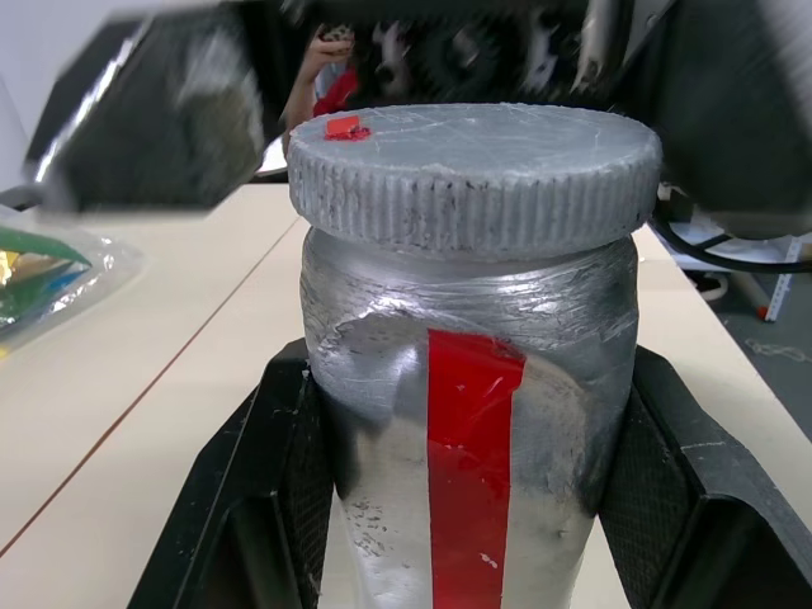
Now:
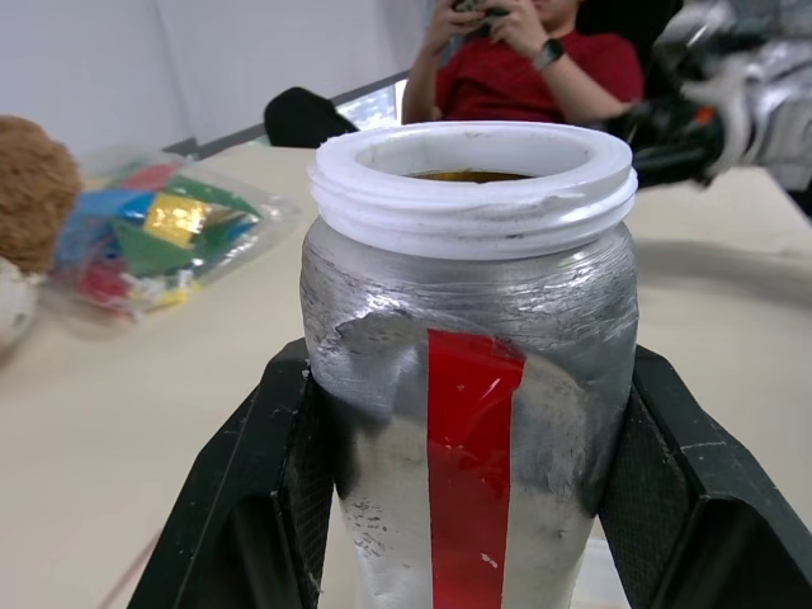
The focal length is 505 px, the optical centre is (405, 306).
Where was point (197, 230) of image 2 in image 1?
[5, 285]
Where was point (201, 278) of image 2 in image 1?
[8, 340]
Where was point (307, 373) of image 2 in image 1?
on the gripper
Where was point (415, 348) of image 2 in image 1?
moved
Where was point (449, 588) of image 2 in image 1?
on the gripper
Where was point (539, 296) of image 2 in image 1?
moved
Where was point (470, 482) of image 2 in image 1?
on the gripper
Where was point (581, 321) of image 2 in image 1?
on the gripper
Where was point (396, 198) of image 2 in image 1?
moved
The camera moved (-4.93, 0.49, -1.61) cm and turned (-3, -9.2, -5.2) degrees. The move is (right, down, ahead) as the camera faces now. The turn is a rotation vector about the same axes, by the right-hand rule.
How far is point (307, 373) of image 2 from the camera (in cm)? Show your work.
Match in image 1: it moves with the camera, so can't triangulate
Estimated depth ≈ 7.5 cm
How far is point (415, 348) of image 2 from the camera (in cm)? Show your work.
Match in image 1: it moved, so can't triangulate
Estimated depth ≈ 6.1 cm
